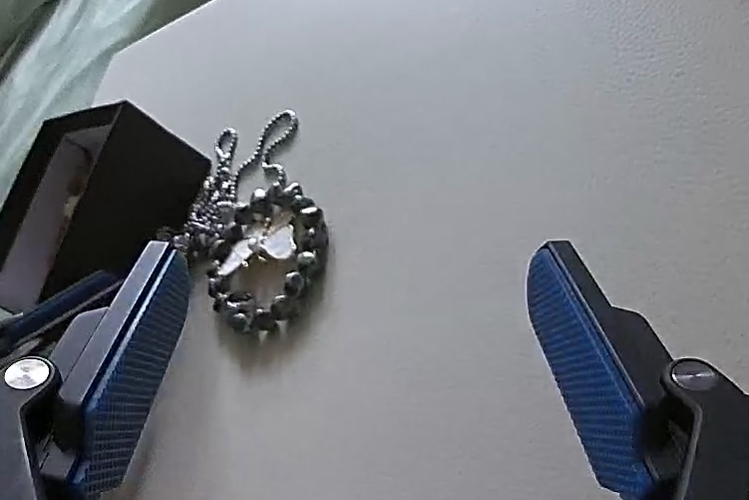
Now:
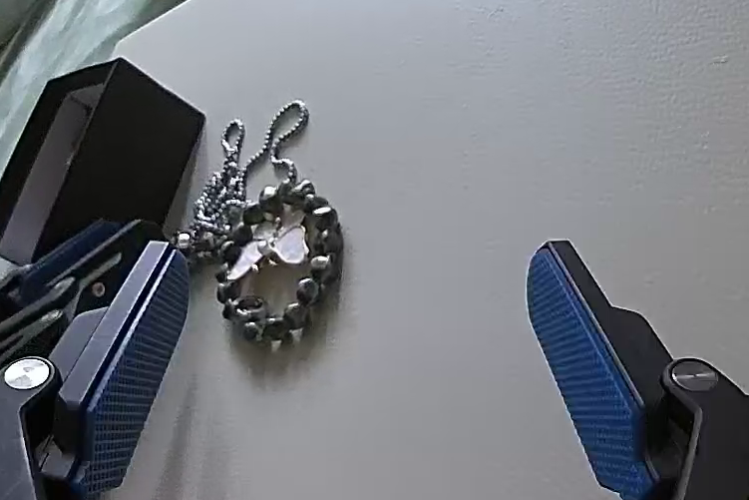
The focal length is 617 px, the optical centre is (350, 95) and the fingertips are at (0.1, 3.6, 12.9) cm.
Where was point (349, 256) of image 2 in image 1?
[334, 252]
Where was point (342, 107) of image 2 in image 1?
[333, 117]
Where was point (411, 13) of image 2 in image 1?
[400, 31]
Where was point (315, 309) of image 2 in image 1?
[301, 302]
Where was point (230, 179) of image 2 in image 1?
[223, 182]
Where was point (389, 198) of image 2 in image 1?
[374, 200]
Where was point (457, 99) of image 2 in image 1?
[441, 111]
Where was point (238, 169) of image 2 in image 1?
[231, 173]
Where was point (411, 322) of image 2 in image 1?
[393, 314]
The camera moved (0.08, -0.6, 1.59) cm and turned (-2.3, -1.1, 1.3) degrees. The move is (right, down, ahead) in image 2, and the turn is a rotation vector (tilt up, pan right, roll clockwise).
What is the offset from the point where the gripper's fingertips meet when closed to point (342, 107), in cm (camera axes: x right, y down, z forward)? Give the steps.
In image 1: (333, 117)
Lens distortion: small
With the camera's turn undone = (333, 117) rotated by (2.3, 1.1, -1.3) degrees = (345, 92)
Shift in y = 92 - 107 = -15 px
Pixels from centre = 92 - 95 = -3 px
Depth = (focal length × move down - pixels from centre × move ahead) / shift = (617 × (-0.6) - (-3) × 1.59) / (-15) = (-370.2 - (-4.77)) / (-15) = -365.43 / (-15) = 24.4 cm
Right of the camera = (x - centre x) × depth / focal length = (342 - 350) × 24.4 / 617 = -0.3 cm
Down from the camera = (y - centre y) × depth / focal length = (107 - 95) × 24.4 / 617 = 0.5 cm
Offset = (right, down, depth) - fingertips = (-0.3, 0.5, 24.4) - (0.1, 3.6, 12.9) = (-0.4, -3.1, 11.5) cm
Would closing now pinch that exact spot? no
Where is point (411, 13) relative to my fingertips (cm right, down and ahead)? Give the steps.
In image 1: (400, 31)
Lens distortion: too large to triangulate
Depth by eye ≈ 25.1 cm
Right of the camera = (x - centre x) × depth / focal length = (411 - 350) × 25.1 / 617 = 2.5 cm
Down from the camera = (y - centre y) × depth / focal length = (13 - 95) × 25.1 / 617 = -3.3 cm
Offset = (right, down, depth) - fingertips = (2.5, -3.3, 25.1) - (0.1, 3.6, 12.9) = (2.4, -6.9, 12.2) cm
Would closing now pinch that exact spot? no
